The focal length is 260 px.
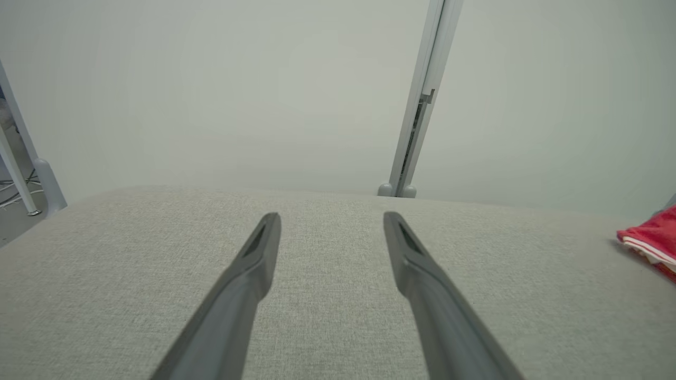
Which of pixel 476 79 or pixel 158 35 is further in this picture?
pixel 476 79

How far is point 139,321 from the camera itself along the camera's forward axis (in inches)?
7.17

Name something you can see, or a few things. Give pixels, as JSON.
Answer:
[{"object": "garment", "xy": [653, 240]}]

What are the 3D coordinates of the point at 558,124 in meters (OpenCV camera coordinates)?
(0.605, -0.213, 0.694)

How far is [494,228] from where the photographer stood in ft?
1.136

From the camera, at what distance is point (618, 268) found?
0.297 metres

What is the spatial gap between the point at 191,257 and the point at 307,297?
12.1 cm

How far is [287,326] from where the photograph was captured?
0.190 meters

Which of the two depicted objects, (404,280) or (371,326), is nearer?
(404,280)

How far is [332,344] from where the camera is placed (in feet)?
0.593

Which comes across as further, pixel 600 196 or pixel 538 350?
pixel 600 196

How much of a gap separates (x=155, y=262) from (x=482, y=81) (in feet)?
2.465

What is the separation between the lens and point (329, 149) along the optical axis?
0.700 m

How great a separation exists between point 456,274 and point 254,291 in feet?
0.748

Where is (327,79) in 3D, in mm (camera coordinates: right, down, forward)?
(-28, -294, 616)

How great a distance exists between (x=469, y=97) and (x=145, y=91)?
0.801 metres

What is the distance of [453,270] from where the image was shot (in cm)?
25.8

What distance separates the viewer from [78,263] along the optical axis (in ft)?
0.742
